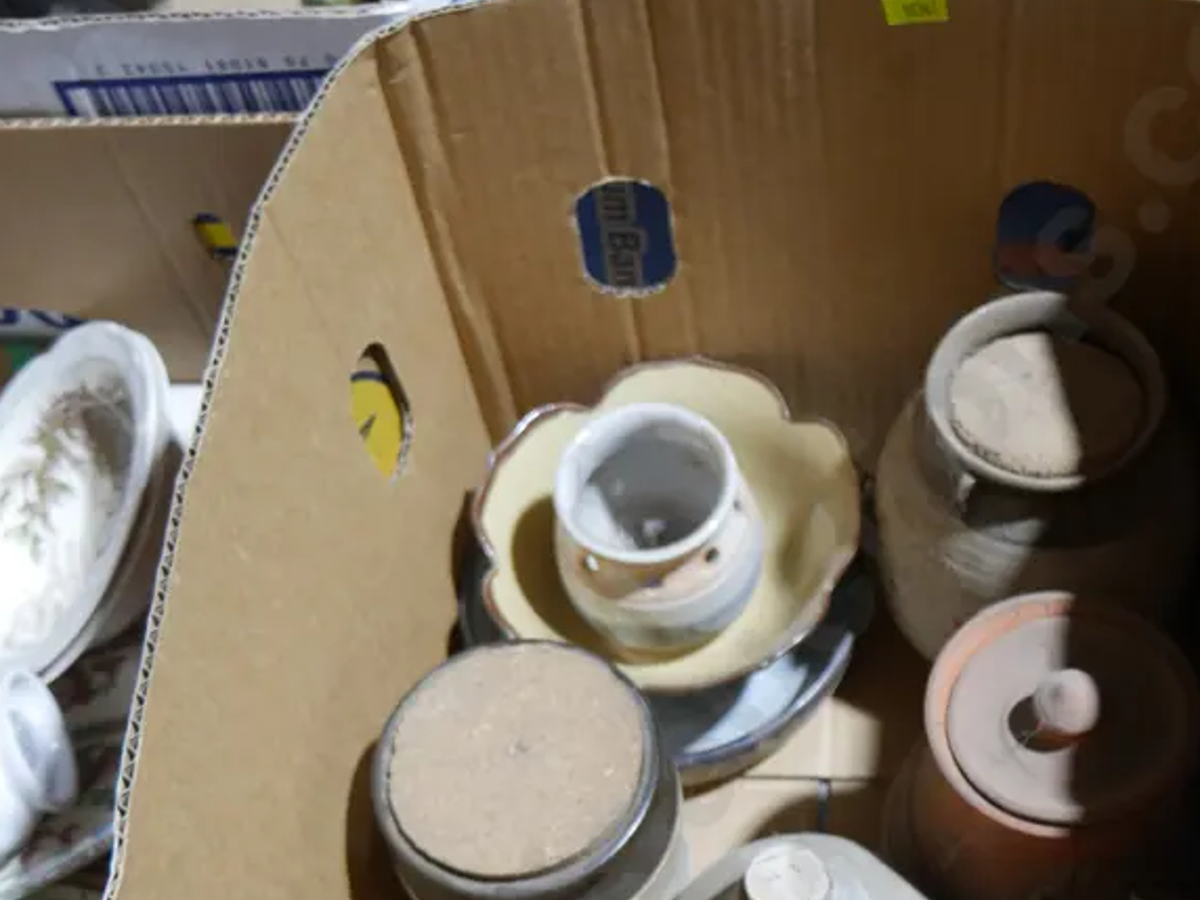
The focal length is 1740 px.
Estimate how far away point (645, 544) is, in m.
0.785
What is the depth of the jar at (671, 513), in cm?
83.0
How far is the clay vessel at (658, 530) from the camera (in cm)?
83.0
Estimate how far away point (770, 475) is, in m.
0.810
